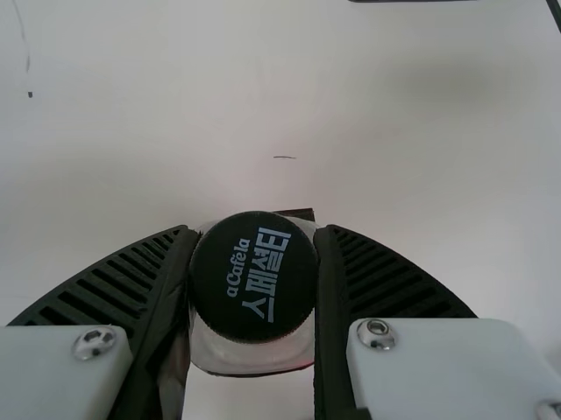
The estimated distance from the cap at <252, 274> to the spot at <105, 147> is twelve inches.
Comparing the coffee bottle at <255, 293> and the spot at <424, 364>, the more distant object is the coffee bottle at <255, 293>.
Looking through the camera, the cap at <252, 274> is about four inches away.
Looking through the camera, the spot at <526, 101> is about seventeen inches away.
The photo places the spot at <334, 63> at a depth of sixteen inches.
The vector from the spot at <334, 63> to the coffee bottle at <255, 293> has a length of fourteen inches.
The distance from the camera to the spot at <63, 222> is twelve inches.
